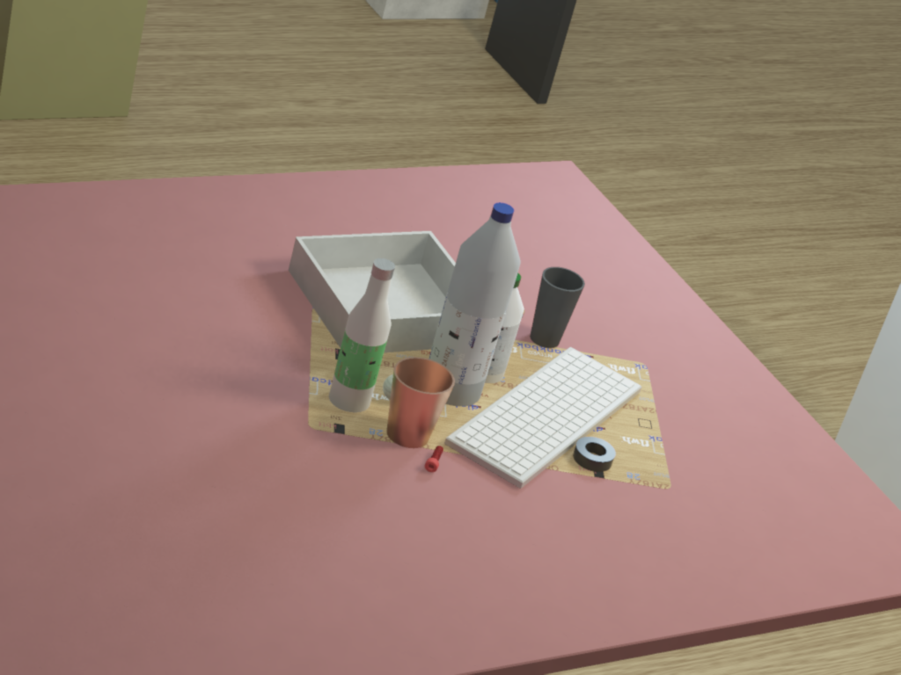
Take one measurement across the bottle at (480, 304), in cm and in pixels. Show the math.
Real span ≈ 8.7 cm
Endpoints: (446, 295), (505, 312)
Span in the image = √((505 − 446)² + (312 − 295)²) = 61 px
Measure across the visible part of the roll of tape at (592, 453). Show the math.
Real span ≈ 5.6 cm
Endpoints: (574, 448), (612, 460)
Span in the image = √((612 − 574)² + (460 − 448)²) = 40 px
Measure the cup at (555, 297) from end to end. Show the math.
Real span ≈ 12.5 cm
Endpoints: (537, 345), (567, 269)
Span in the image = √((567 − 537)² + (345 − 269)²) = 82 px
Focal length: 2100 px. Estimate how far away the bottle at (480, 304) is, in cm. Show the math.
Distance = focal length × real span / span in the image = 2100 × 8.7 / 61 = 299.5 cm
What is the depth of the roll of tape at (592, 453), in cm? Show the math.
Distance = focal length × real span / span in the image = 2100 × 5.6 / 40 = 294.0 cm
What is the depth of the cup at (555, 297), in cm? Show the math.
Distance = focal length × real span / span in the image = 2100 × 12.5 / 82 = 320.1 cm
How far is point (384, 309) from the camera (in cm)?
288.6
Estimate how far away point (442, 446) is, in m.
2.92
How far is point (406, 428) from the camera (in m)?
2.90
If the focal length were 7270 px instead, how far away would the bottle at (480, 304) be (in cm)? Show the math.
Distance = focal length × real span / span in the image = 7270 × 8.7 / 61 = 1036.9 cm
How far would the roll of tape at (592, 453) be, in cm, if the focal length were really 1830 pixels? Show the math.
Distance = focal length × real span / span in the image = 1830 × 5.6 / 40 = 256.2 cm
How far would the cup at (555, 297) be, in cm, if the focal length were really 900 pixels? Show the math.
Distance = focal length × real span / span in the image = 900 × 12.5 / 82 = 137.2 cm
